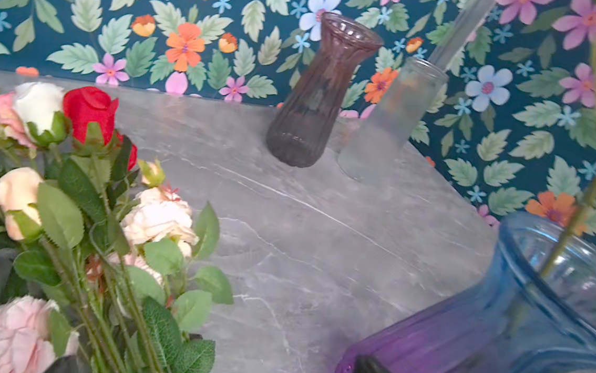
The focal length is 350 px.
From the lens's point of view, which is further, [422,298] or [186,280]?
[422,298]

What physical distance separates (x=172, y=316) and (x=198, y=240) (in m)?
0.073

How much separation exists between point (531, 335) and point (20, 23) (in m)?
0.661

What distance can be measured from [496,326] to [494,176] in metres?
0.647

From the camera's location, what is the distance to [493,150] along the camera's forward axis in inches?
33.27

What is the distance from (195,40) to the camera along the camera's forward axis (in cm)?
60.2

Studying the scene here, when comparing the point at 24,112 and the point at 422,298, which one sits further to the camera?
the point at 422,298

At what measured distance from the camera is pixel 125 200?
308mm

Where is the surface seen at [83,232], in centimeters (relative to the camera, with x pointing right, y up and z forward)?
(-18.6, -3.8, 27.4)

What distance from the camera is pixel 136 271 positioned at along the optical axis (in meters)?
0.288

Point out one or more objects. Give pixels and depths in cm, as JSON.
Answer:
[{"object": "pale pink peony", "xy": [9, 348], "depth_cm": 19.7}]

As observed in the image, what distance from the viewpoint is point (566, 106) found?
0.752 m

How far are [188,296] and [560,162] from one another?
2.404 ft

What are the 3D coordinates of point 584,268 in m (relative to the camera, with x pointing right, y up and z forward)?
(0.189, -0.052, 0.295)

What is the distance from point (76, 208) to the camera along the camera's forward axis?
264 millimetres

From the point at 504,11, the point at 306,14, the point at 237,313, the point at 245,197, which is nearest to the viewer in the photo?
the point at 237,313

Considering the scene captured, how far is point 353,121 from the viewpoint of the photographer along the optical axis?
34.33 inches

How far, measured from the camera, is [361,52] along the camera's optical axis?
51.5 centimetres
